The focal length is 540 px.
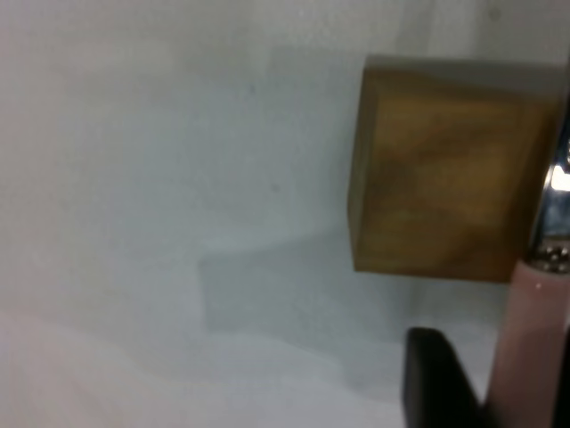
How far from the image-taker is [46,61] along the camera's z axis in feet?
0.400

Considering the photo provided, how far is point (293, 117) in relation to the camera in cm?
12.3

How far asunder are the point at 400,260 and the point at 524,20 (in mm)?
56

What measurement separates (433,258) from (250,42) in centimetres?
5.9

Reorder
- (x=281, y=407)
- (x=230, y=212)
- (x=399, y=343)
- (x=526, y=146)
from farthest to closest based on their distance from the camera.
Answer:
1. (x=281, y=407)
2. (x=230, y=212)
3. (x=399, y=343)
4. (x=526, y=146)

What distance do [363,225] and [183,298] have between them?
0.064 metres

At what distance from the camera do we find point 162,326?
0.149 m

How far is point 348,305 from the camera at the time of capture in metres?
0.142

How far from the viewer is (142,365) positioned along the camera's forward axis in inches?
6.09

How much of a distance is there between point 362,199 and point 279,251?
0.139 ft

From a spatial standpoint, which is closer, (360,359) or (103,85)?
(103,85)

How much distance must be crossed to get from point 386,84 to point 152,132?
0.056 m

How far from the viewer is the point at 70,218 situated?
0.137 metres

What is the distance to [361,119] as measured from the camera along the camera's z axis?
0.116m

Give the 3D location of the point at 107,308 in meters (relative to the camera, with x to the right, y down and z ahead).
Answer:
(-0.047, 0.024, 0.148)

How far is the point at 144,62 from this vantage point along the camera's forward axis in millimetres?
121

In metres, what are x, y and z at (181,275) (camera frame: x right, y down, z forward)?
(-0.026, 0.015, 0.142)

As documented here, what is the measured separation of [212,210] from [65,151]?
0.123 ft

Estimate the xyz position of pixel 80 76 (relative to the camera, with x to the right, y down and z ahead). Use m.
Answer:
(-0.045, -0.032, 0.123)

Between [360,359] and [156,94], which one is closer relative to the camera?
[156,94]

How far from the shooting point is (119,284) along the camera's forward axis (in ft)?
0.473

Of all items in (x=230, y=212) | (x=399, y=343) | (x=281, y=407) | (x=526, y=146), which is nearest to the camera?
(x=526, y=146)
